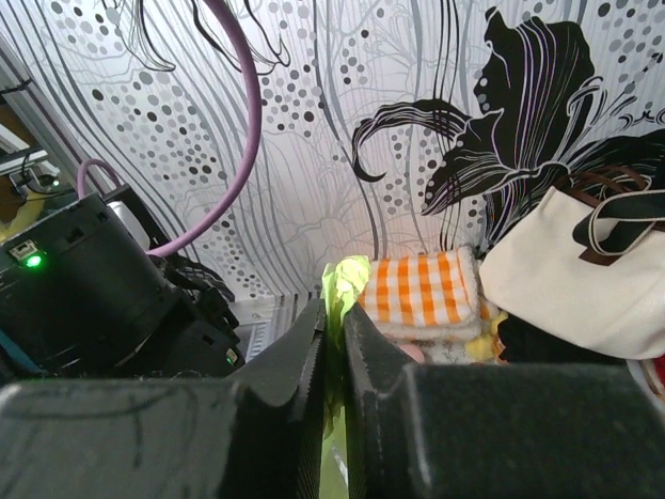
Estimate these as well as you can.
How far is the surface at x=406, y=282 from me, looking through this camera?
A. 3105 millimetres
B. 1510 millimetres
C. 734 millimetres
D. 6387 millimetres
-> C
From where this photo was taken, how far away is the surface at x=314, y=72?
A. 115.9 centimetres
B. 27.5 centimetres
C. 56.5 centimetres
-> C
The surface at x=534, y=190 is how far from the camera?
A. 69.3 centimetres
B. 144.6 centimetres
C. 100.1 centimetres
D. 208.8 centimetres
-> A
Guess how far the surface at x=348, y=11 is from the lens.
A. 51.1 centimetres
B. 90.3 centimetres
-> A
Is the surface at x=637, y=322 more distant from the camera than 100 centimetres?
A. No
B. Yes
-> A
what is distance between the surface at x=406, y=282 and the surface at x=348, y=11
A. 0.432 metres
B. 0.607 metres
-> A
